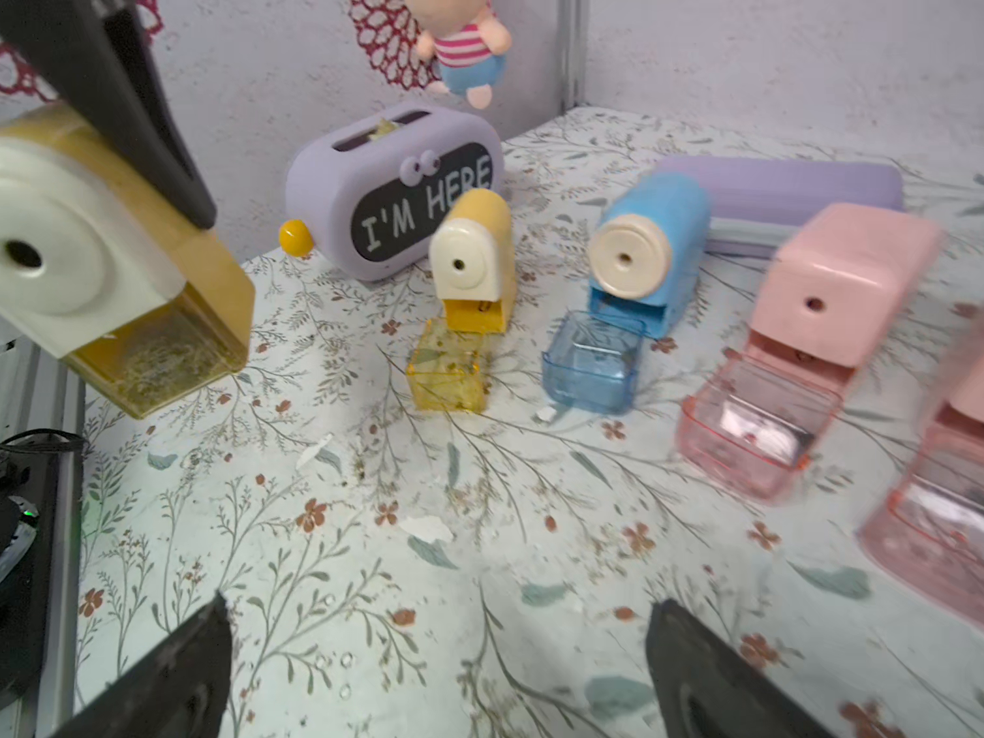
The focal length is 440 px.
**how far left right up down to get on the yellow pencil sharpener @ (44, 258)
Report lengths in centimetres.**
10.7 cm to the left; 6.4 cm up

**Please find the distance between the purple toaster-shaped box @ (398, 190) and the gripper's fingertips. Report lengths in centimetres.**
35.4 cm

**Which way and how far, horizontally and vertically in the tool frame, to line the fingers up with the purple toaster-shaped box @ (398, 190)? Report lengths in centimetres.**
4.2 cm to the left; 5.9 cm up

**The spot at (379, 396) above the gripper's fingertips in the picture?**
yes

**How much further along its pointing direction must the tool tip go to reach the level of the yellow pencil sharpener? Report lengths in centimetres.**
5.4 cm

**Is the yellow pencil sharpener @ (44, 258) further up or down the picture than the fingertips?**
up

